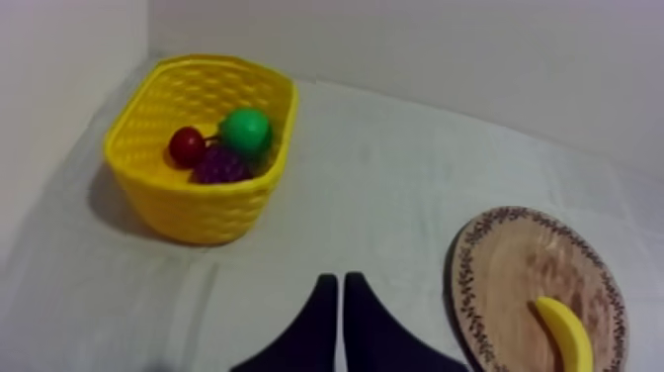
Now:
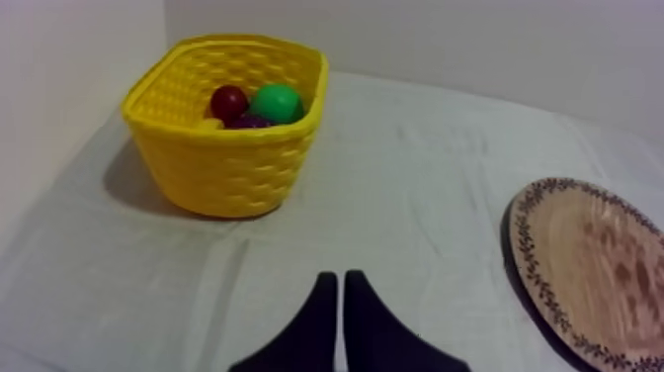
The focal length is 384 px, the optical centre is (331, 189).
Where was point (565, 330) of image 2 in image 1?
[488, 361]
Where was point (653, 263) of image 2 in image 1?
[590, 296]
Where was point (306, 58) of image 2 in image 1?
[278, 85]
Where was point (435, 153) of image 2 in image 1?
[394, 177]
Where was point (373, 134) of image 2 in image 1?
[337, 153]
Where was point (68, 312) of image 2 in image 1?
[65, 328]
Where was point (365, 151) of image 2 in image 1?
[328, 173]
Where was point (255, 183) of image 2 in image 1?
[225, 221]
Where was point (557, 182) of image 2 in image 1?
[509, 212]
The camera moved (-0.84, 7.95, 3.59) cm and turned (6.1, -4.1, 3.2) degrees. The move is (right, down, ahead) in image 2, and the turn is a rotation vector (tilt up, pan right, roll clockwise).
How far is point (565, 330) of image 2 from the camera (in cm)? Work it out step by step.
In image 1: (488, 361)
Lens distortion: too large to triangulate
Depth by eye ≈ 28.2 cm
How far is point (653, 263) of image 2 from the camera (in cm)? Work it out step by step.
In image 1: (590, 296)
Lens distortion: too large to triangulate
Depth by eye ≈ 35.3 cm
